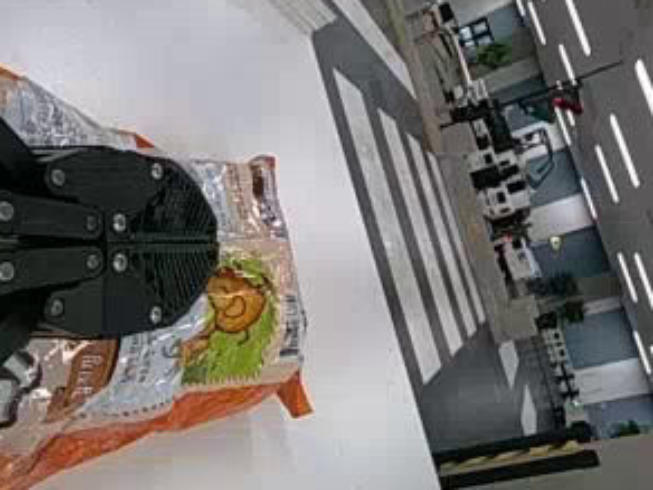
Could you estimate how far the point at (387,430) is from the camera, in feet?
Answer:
1.6
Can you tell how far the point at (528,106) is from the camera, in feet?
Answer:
19.9
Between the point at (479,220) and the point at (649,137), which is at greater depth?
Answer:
point at (479,220)
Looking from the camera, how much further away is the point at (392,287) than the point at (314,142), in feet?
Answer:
8.4
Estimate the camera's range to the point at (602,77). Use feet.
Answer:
24.4
